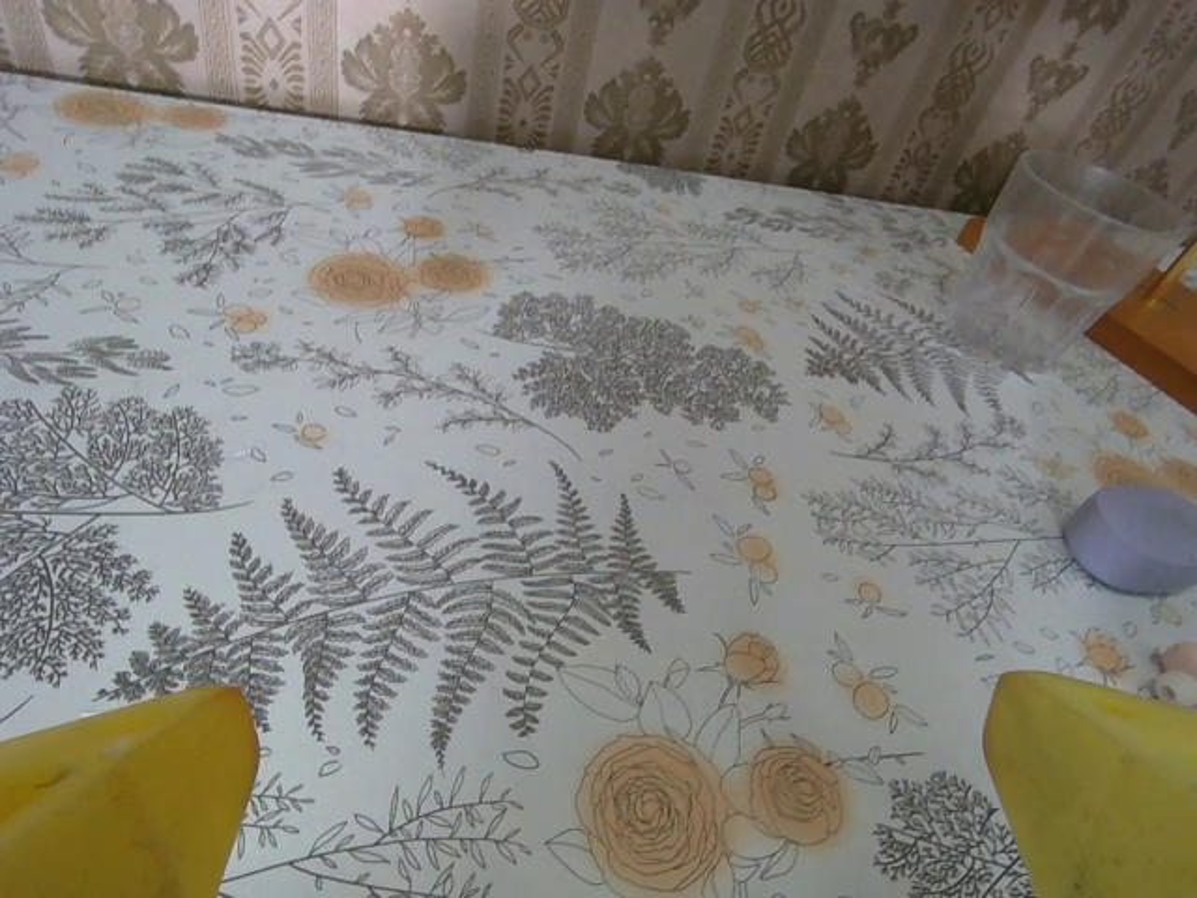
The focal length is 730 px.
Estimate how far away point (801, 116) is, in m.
0.48
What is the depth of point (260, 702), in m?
0.18
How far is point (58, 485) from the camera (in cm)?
21.1
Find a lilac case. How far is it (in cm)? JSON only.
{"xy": [1134, 537], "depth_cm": 27.1}
